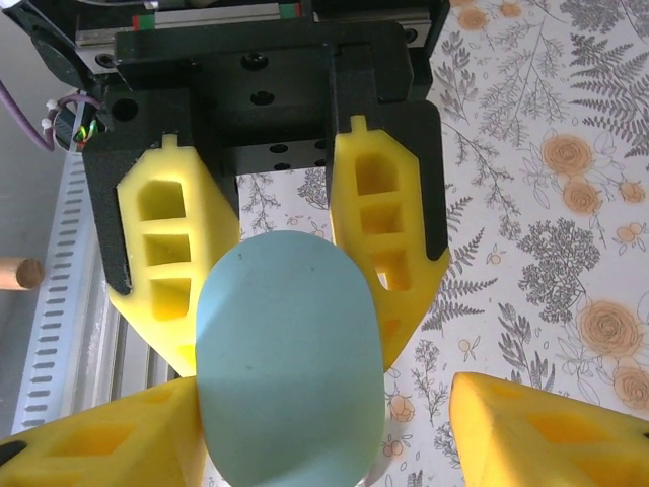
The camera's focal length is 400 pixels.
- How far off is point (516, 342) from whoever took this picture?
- 29.0 cm
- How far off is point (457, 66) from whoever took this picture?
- 38.4 cm
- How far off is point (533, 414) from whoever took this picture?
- 7.0 cm
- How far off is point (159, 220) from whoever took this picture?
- 9.3 cm
